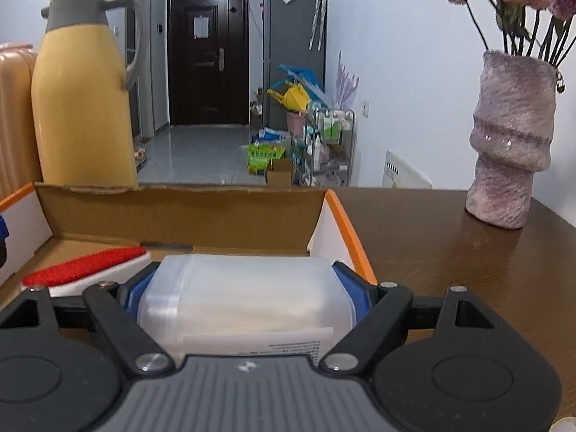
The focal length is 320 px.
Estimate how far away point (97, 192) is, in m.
0.30
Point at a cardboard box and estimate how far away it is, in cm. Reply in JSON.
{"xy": [279, 173], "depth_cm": 202.3}
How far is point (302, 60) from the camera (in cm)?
263.6
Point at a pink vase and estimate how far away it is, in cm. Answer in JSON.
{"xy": [515, 110], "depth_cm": 29.1}
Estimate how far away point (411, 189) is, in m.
0.48
